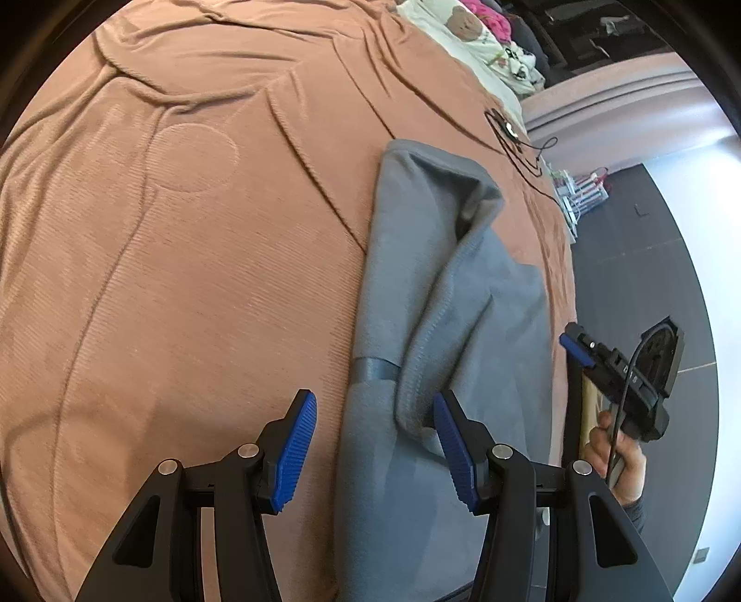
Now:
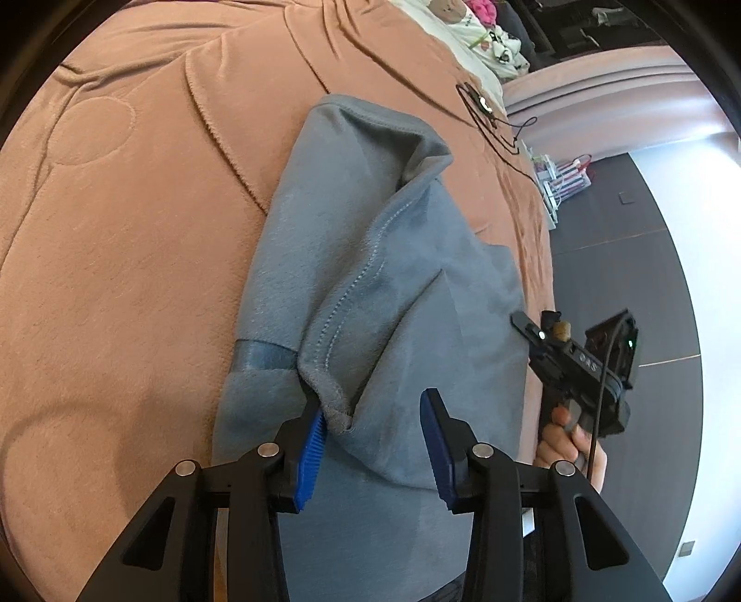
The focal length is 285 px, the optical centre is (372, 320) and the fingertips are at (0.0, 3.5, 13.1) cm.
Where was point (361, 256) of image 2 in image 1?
[442, 294]
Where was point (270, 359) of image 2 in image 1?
[382, 372]
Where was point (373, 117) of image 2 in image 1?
[439, 161]
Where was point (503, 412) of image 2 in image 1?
[537, 417]
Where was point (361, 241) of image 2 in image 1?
[441, 280]
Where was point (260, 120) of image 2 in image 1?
[346, 164]
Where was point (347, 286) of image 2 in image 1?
[434, 318]
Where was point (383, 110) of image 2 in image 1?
[445, 154]
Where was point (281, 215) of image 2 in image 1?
[378, 256]
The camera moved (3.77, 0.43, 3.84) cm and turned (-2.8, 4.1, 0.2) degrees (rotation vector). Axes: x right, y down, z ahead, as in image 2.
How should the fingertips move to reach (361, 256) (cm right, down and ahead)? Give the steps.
In image 1: (442, 294)
Lens distortion: small
Corrected for the turn = (442, 294) rotated by (2.8, -4.1, -0.2) degrees = (421, 280)
Parallax in x = 421 - 361 = 60 px
Pixels from centre = 421 - 372 = 49 px
Depth = (focal length × move right - pixels from centre × move ahead) / parallax = (285 × 3.77 - 49 × 3.84) / 60 = (1074.45 - 188.16) / 60 = 886.29 / 60 = 14.8 cm
Right of the camera = (x - centre x) × depth / focal length = (361 - 372) × 14.8 / 285 = -0.6 cm
Down from the camera = (y - centre y) × depth / focal length = (256 - 320) × 14.8 / 285 = -3.3 cm
From the fingertips = (right, down, depth) - fingertips = (-0.6, -3.3, 14.8) - (0.0, 3.5, 13.1) = (-0.6, -6.8, 1.7) cm
Is that point where the fingertips would close? no
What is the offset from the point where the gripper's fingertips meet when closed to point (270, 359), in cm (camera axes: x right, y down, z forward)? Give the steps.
In image 1: (382, 372)
Lens distortion: small
Corrected for the turn = (382, 372) rotated by (2.8, -4.1, -0.2) degrees = (362, 358)
Parallax in x = 362 - 270 = 92 px
Pixels from centre = 362 - 372 = -10 px
Depth = (focal length × move right - pixels from centre × move ahead) / parallax = (285 × 3.77 - (-10) × 3.84) / 92 = (1074.45 - (-38.4)) / 92 = 1112.85 / 92 = 12.1 cm
Right of the camera ≈ -4.6 cm
Down from the camera ≈ 1.7 cm
From the fingertips = (right, down, depth) - fingertips = (-4.6, 1.7, 12.1) - (0.0, 3.5, 13.1) = (-4.6, -1.8, -1.0) cm
Is that point where the fingertips would close? no
